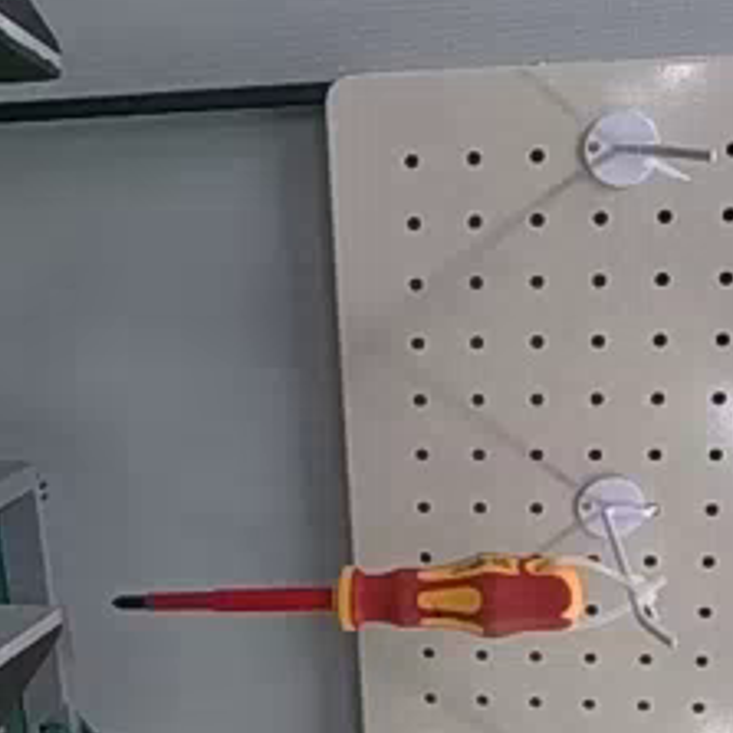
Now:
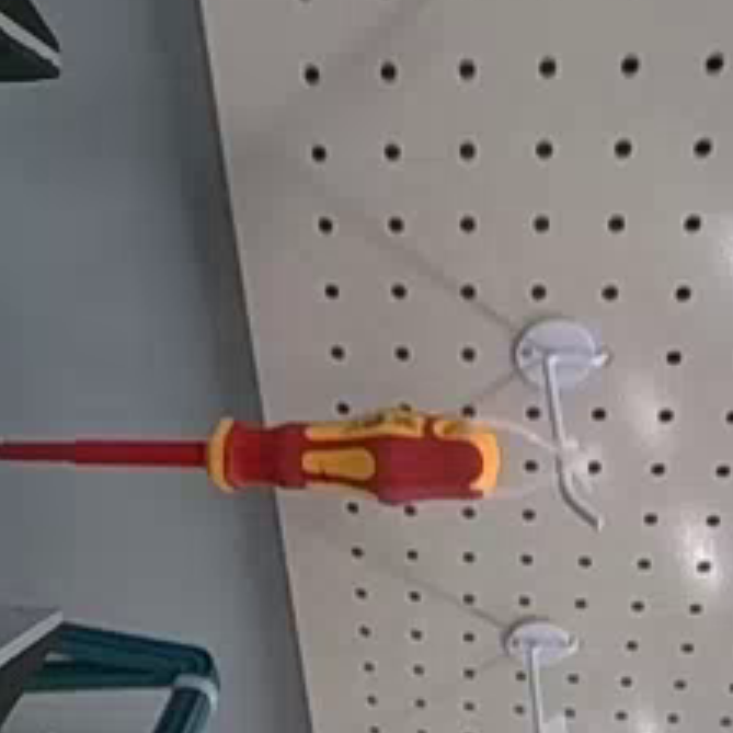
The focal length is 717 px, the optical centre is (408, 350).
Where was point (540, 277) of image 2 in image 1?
[597, 442]
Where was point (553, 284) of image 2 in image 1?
[608, 448]
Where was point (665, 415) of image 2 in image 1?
[708, 561]
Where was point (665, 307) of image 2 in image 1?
[702, 466]
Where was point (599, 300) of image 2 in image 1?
[647, 461]
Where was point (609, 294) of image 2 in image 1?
[654, 455]
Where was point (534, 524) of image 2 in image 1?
[595, 666]
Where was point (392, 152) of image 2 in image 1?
[477, 343]
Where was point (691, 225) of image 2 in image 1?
[718, 399]
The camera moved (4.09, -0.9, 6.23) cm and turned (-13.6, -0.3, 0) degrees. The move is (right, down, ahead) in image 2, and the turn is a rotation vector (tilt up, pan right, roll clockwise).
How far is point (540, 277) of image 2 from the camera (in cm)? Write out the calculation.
Match in image 1: (597, 442)
Lens distortion: small
With the camera's turn undone = (597, 442) rotated by (13.6, 0.3, 0) degrees = (601, 271)
Parallax in x = 601 − 540 = 61 px
Pixels from centre = 601 − 408 = 193 px
Depth = (focal length × move right − pixels from centre × move ahead) / parallax = (717 × 4.09 − 193 × 6.23) / 61 = (2932.53 − 1202.39) / 61 = 1730.14 / 61 = 28.4 cm
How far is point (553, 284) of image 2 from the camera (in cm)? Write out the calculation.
Match in image 1: (608, 448)
Lens distortion: small
With the camera's turn undone = (608, 448) rotated by (13.6, 0.3, 0) degrees = (611, 277)
Parallax in x = 611 − 553 = 58 px
Pixels from centre = 611 − 408 = 203 px
Depth = (focal length × move right − pixels from centre × move ahead) / parallax = (717 × 4.09 − 203 × 6.23) / 58 = (2932.53 − 1264.69) / 58 = 1667.84 / 58 = 28.8 cm
